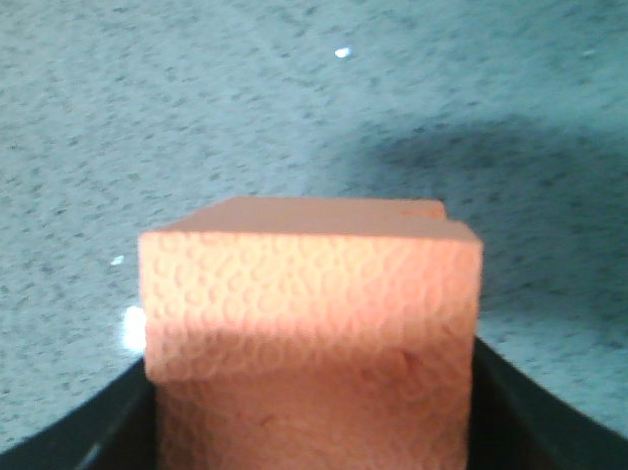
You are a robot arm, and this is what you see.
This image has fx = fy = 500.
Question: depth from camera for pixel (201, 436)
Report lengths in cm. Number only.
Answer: 7.2

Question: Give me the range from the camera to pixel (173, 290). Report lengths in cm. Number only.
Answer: 8.7

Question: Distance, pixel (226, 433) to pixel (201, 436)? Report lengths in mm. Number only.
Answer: 11

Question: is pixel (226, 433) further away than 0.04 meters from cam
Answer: Yes

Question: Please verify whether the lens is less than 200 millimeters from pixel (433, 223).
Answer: Yes

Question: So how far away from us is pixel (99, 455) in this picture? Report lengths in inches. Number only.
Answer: 2.6

